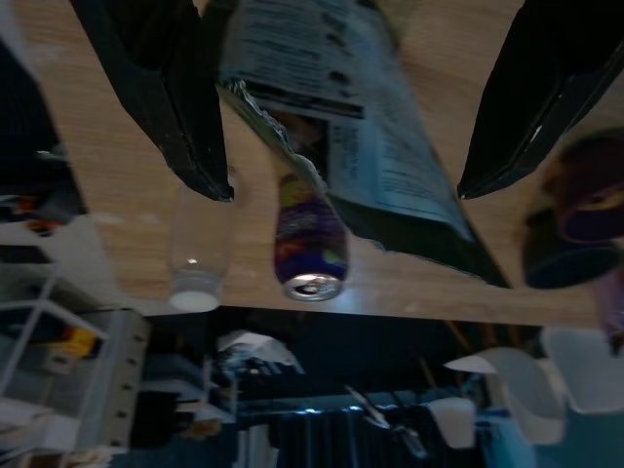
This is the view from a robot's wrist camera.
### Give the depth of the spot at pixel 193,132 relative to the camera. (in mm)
79 millimeters

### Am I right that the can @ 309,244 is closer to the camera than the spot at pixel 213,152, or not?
nope

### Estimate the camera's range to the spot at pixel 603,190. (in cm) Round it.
33 centimeters

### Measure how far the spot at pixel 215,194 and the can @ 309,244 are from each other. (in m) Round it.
0.21 meters

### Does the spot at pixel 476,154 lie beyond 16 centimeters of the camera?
nope

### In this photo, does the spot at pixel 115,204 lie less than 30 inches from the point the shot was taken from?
yep

